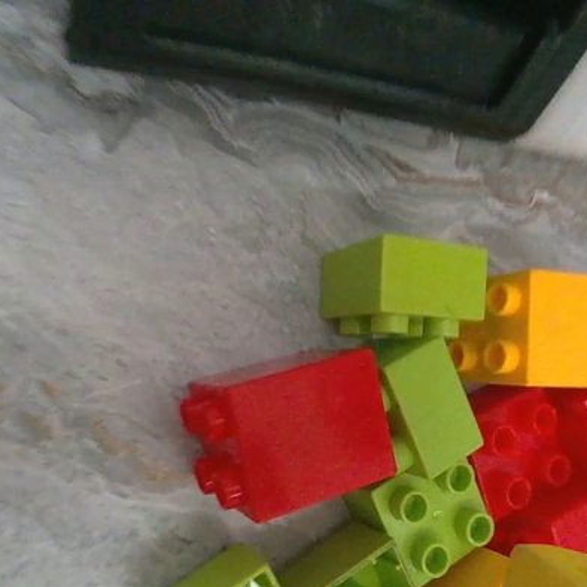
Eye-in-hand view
**Question:** Across the image, toward the lime brick seen at 429,403, which way does the orange-yellow brick seen at 547,327 need to go? Left or right?
**Answer:** Left

**Question:** To bring the lime brick seen at 429,403 to the red brick seen at 291,432, should the robot move it toward the left or the right side of the image?
**Answer:** Left

**Question:** In which vertical direction, as seen in the image, should the gripper move to get closer to the orange-yellow brick seen at 547,327?
**Answer:** Up

**Question:** For reaching the red brick seen at 291,432, does the orange-yellow brick seen at 547,327 go up or down in the picture?
**Answer:** Down

